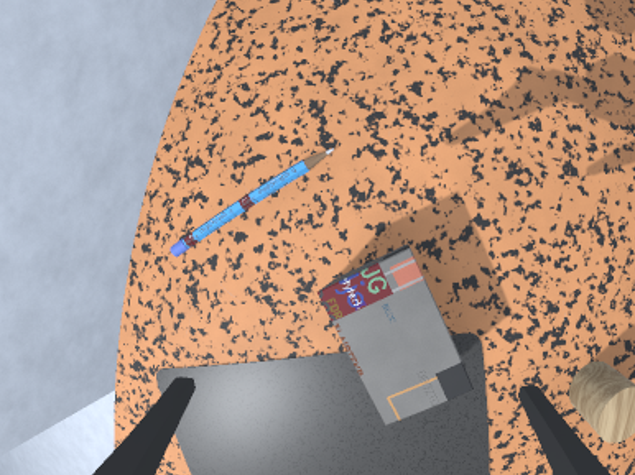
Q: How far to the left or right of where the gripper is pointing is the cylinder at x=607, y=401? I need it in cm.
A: right: 16.4 cm
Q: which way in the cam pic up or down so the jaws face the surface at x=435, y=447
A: down
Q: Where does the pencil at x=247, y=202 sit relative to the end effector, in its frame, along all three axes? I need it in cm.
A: left: 7.6 cm, then up: 2.5 cm, then forward: 16.6 cm
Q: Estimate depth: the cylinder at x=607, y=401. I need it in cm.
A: 18.4 cm
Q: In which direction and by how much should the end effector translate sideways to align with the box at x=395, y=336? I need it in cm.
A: right: 2.1 cm
